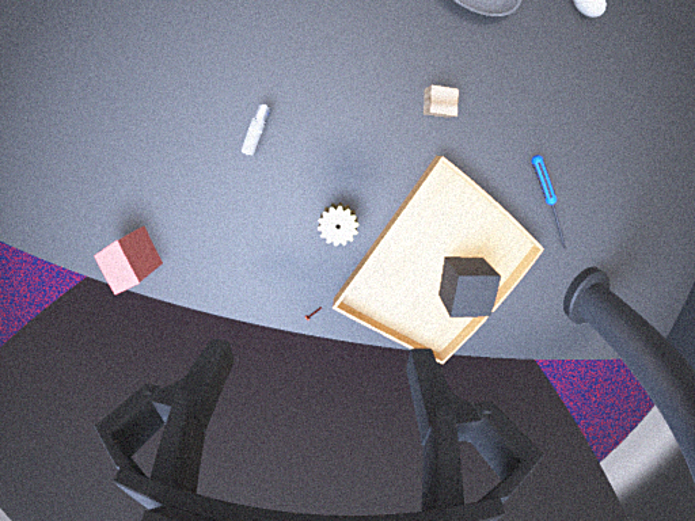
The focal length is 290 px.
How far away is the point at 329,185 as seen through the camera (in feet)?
0.92

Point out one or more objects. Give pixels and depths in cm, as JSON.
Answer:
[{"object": "gear", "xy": [338, 217], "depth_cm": 26.9}, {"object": "block", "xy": [468, 286], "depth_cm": 26.7}, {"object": "battery", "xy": [255, 129], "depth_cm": 24.4}, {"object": "cube", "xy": [440, 101], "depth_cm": 22.2}, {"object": "screwdriver", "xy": [547, 189], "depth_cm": 26.3}, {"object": "tray", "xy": [420, 255], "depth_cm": 30.7}]

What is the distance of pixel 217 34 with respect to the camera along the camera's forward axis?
0.21m

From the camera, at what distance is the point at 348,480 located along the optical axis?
0.47 metres

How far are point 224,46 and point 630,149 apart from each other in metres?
0.53

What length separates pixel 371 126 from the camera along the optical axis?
0.842ft

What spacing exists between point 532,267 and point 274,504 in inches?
23.07

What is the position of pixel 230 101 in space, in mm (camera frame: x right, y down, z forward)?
(-118, -160, 243)

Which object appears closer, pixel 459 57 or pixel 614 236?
pixel 459 57

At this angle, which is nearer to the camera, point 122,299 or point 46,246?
point 46,246

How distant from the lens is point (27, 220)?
0.922ft

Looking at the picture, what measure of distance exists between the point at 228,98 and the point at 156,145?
0.334 feet

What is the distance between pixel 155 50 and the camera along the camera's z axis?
211 millimetres

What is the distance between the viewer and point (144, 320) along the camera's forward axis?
2.425 feet

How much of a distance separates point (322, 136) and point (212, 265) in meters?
0.19

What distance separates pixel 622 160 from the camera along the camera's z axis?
25.3 cm

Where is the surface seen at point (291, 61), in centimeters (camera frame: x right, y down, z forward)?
(-5.4, -19.2, 22.9)
